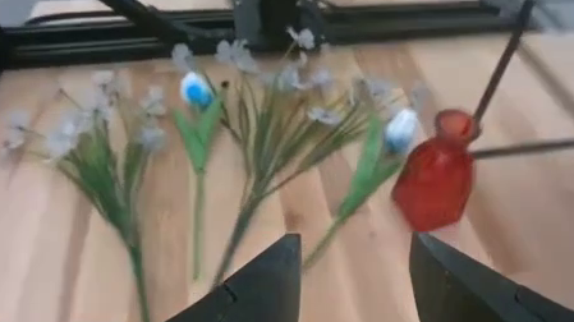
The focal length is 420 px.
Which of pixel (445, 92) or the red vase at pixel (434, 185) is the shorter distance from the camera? I'd say the red vase at pixel (434, 185).
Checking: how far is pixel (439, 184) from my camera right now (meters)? I'd estimate 0.339 meters.
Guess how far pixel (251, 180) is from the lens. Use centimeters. It's about 42.2 centimeters away.
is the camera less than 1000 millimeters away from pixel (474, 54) Yes
